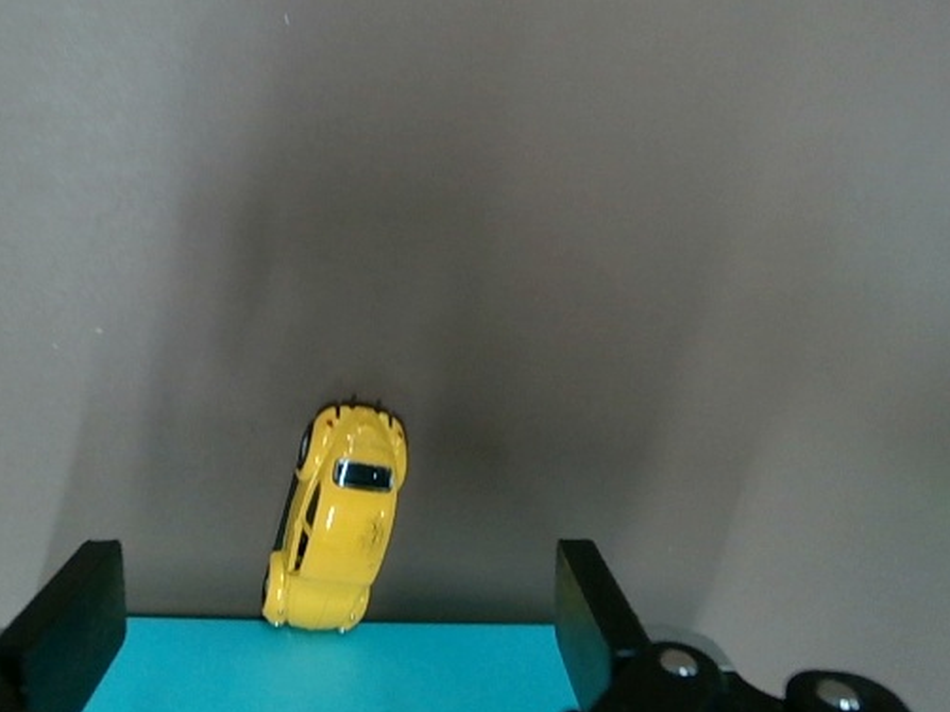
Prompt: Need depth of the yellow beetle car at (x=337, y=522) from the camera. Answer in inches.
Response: About 11.9 inches.

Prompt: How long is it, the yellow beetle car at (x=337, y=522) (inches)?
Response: About 4.1 inches.

